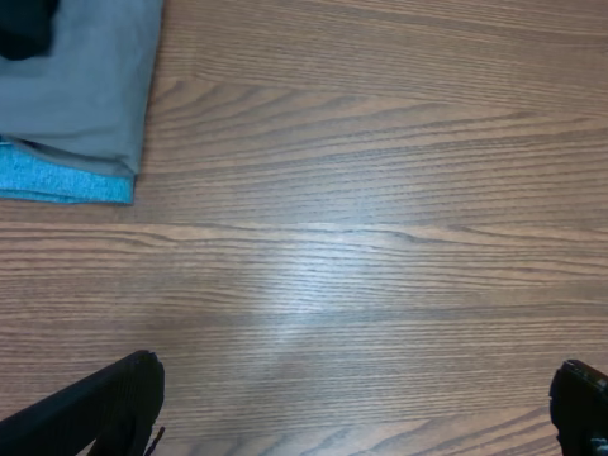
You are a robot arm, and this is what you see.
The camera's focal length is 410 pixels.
which side of the image does the black garment near (8, 24) need to move toward to line up with the gripper?
Right
What displacement of the black garment near (8, 24), in camera-frame left/right, up/down and forward/back, would make it coincide with the gray garment near (61, 100)?
Right: 0.3 inches; down: 1.3 inches; forward: 1.1 inches
